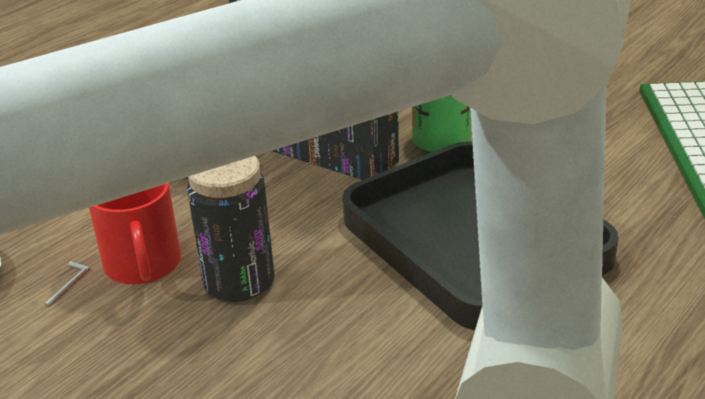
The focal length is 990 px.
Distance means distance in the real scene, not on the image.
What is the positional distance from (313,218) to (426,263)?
6.68 inches

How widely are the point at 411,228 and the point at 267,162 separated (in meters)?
0.216

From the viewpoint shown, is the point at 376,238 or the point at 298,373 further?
the point at 376,238

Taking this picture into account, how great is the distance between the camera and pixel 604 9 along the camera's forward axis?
45.7cm

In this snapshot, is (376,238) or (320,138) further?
(320,138)

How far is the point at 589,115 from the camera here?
526mm

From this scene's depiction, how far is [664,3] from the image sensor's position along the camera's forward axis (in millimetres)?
1472

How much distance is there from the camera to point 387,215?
1.045m

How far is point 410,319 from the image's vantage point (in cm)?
91.2

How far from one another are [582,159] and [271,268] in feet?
1.530

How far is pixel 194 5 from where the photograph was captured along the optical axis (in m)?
1.539

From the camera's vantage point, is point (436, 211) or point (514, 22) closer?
point (514, 22)

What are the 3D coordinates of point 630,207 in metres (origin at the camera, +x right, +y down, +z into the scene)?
(0.295, 0.008, 1.045)

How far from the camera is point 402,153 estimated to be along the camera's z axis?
1.153 meters

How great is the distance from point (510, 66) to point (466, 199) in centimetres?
58.2

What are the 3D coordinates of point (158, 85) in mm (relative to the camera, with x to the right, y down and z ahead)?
(-87, -51, 442)

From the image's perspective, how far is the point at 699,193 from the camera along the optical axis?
1.037 meters
